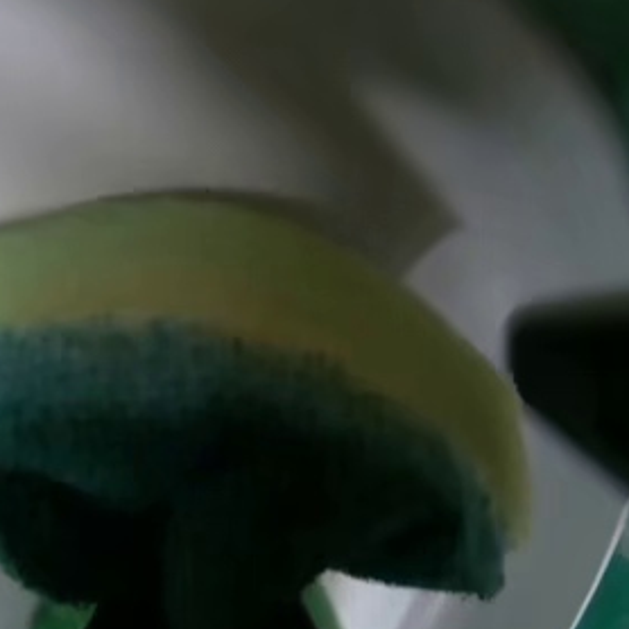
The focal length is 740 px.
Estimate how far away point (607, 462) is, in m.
0.10
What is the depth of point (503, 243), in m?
0.10
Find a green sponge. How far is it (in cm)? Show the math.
Position in the image: (218, 424)
Edge pixels: (157, 577), (309, 231)
Apparent size = √((309 - 157)² + (577 - 231)²) = 378 px
Real size ≈ 4.4 cm
Depth = focal length · real size / apparent size = 740 · 4.4 / 378 = 8.6 cm
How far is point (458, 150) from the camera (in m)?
0.10
